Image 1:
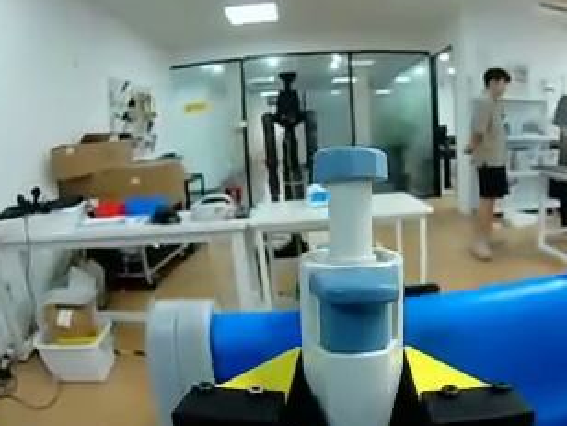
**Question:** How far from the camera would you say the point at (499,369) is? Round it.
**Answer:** 0.1 metres

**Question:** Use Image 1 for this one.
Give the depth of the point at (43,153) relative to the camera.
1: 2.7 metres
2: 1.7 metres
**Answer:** 1

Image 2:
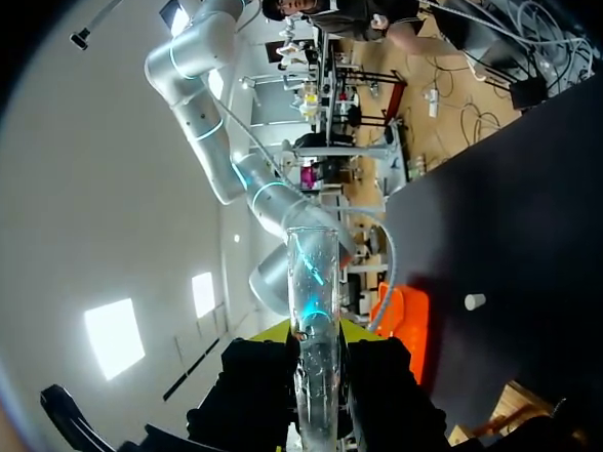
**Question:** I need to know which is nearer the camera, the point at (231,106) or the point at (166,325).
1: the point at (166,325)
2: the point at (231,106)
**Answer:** 1

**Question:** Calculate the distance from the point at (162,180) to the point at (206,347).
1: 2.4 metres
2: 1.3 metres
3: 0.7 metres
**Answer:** 1

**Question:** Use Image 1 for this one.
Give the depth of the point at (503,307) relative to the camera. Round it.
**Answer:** 0.1 metres

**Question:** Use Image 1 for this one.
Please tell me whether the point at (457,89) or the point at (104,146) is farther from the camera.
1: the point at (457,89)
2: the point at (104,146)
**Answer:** 1

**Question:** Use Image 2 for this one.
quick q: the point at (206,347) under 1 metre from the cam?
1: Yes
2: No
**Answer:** 2

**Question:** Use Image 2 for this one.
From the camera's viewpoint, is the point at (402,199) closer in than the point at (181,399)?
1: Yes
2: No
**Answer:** 1

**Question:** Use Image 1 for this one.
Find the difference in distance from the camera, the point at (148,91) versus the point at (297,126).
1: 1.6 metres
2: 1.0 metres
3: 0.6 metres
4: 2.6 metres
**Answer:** 1

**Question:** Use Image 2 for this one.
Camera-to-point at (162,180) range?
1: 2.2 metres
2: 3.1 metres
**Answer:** 1

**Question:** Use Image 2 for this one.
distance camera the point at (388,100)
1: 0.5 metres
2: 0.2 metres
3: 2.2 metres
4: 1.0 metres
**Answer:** 3

